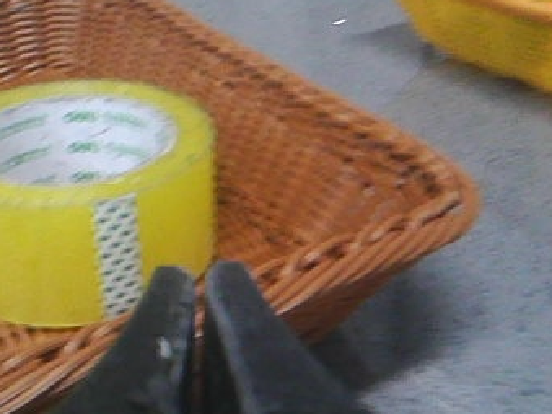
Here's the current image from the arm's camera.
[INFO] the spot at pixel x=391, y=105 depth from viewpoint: 48.6 centimeters.
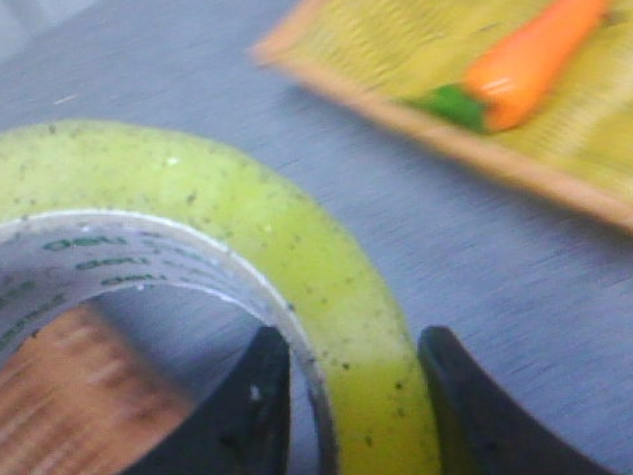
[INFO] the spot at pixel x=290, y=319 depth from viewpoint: 9.7 centimeters.
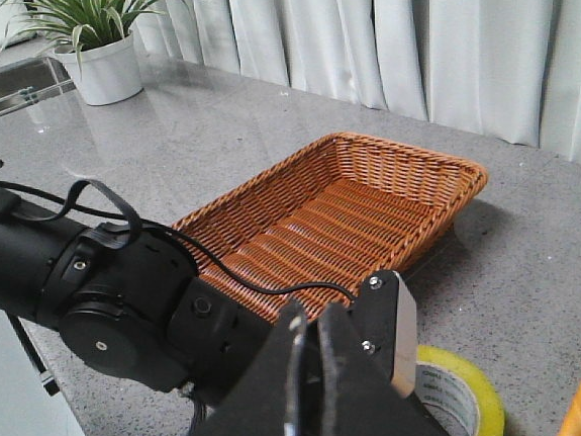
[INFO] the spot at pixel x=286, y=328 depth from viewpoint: 9.8 centimeters.
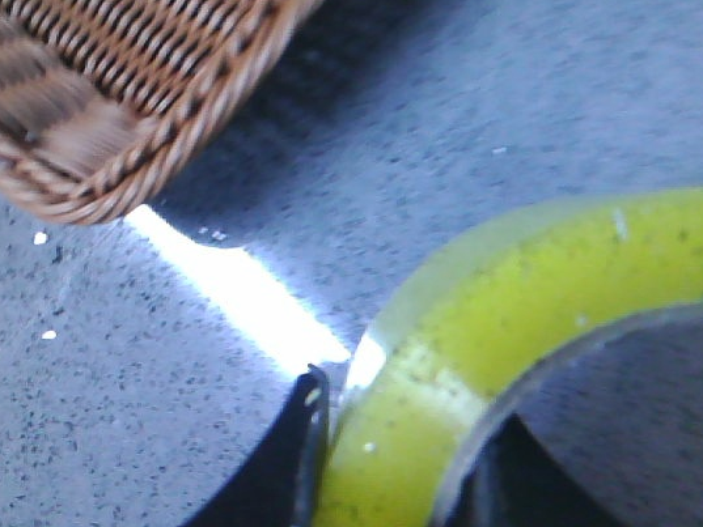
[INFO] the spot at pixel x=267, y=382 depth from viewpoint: 24.8 centimeters.
